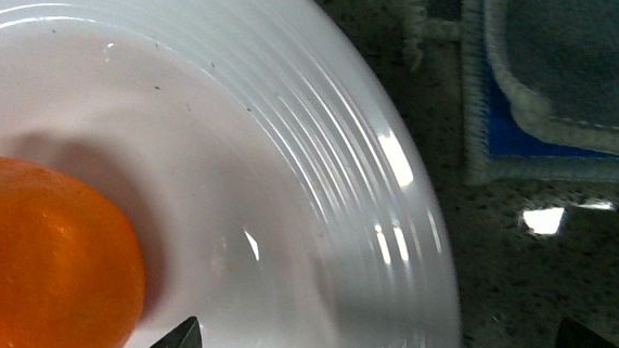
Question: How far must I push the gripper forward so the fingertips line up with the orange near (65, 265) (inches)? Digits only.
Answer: 0.6

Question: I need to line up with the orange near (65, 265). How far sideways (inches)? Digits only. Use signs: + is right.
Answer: -3.1

